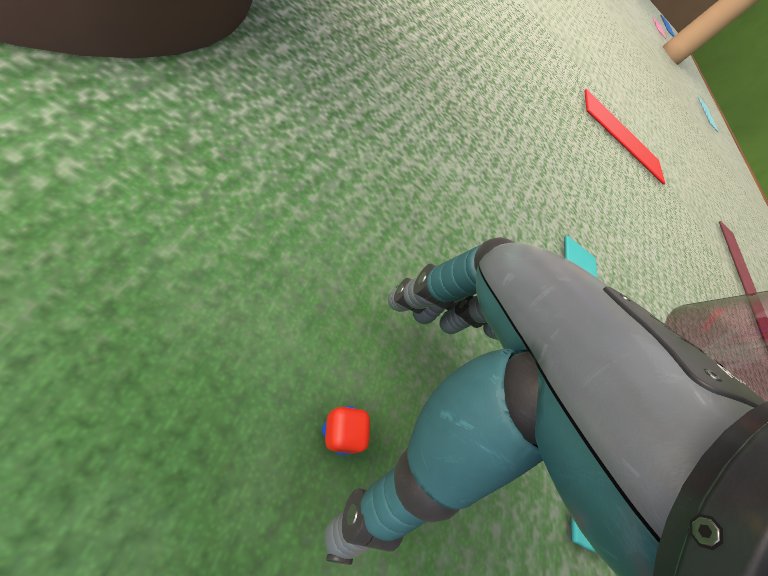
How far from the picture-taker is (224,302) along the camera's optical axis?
212 millimetres

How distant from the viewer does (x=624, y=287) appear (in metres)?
0.481

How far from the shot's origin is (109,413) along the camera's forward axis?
0.545 ft

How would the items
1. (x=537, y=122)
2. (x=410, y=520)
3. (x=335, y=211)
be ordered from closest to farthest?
(x=410, y=520)
(x=335, y=211)
(x=537, y=122)

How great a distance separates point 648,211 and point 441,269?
25.18 inches

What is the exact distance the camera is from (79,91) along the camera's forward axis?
218 millimetres

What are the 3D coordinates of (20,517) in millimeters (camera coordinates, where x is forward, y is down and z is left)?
(140, 80, 127)

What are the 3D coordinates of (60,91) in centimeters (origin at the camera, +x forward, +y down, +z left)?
(21.2, -10.4, 17.2)

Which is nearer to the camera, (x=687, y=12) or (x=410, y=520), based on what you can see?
(x=410, y=520)

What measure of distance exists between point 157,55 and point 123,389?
210mm

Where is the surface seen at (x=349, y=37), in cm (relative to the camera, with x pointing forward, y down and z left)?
(38.8, -24.2, 3.3)

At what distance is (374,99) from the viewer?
1.200 ft

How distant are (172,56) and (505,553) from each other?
1.232 ft

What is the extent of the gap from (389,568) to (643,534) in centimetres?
17.5

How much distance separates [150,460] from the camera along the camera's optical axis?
0.547 ft

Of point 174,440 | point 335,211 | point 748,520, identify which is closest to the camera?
point 748,520

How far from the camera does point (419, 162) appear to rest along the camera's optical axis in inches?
14.25

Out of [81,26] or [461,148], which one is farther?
[461,148]

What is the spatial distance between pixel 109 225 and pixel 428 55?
40.2 cm

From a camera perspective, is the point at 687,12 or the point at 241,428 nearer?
the point at 241,428

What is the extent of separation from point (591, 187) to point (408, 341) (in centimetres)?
43.8

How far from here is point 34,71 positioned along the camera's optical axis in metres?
0.209

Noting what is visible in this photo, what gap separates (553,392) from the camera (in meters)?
0.083
